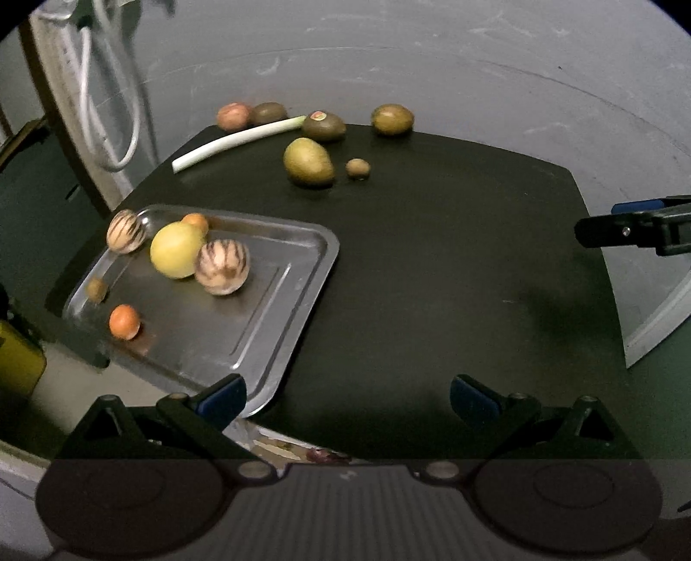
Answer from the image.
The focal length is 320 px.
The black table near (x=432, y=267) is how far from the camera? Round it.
31 cm from the camera.
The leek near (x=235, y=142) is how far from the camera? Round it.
46 cm from the camera.
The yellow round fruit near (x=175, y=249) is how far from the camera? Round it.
28 cm from the camera.
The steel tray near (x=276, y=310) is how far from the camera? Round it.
28 cm from the camera.
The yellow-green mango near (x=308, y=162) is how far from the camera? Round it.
35 cm from the camera.
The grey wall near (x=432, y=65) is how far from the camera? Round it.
38 cm from the camera.
